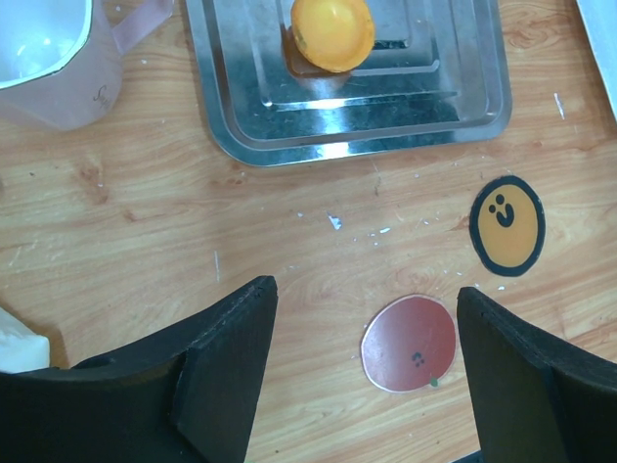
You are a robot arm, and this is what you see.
If a pan meant to centre the pink mug went the wrong way, which edge of the view would the pink mug drift toward, left or right? -> left
If I tell the robot to shift its gripper leftward in the camera frame, will that help it reach the pink mug? -> yes
